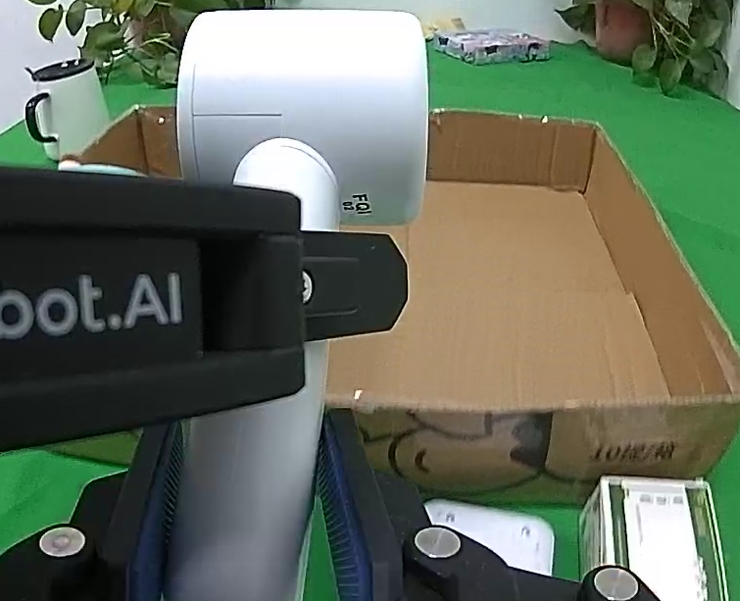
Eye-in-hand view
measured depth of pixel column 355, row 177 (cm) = 14.5
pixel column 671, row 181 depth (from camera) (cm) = 68.6
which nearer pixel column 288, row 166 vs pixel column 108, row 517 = pixel column 108, row 517
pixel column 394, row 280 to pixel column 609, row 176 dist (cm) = 46.0
